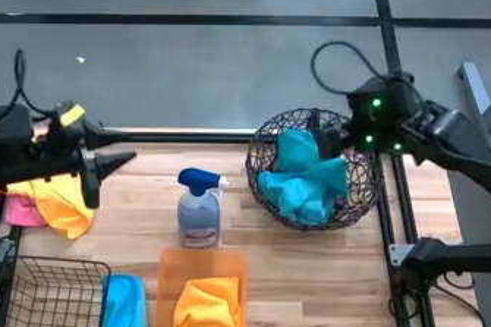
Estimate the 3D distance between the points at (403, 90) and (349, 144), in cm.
16.5
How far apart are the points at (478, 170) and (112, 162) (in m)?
0.538
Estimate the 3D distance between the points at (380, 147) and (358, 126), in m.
0.058
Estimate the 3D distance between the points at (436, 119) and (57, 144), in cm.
55.6
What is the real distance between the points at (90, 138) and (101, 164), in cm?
7.4
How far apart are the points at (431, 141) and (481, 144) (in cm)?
7.0
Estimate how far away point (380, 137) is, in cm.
76.8
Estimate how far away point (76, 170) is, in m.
0.715
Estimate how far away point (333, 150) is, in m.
0.809
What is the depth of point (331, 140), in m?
0.803
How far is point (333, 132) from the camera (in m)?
0.801
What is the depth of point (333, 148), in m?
0.808
